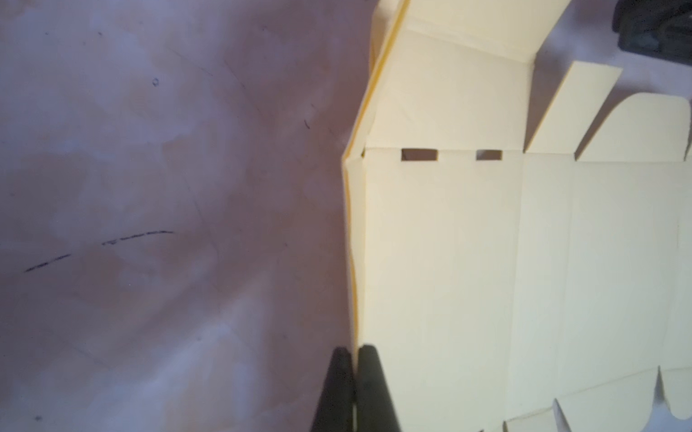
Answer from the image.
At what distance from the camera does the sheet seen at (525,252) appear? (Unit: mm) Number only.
161
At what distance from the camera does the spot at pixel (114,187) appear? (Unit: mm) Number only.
114
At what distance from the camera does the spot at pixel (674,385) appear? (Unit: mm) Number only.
220
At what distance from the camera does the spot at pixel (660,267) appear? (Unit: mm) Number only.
193
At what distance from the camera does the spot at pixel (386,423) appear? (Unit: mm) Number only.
68
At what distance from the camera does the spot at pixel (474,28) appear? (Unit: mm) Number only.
118
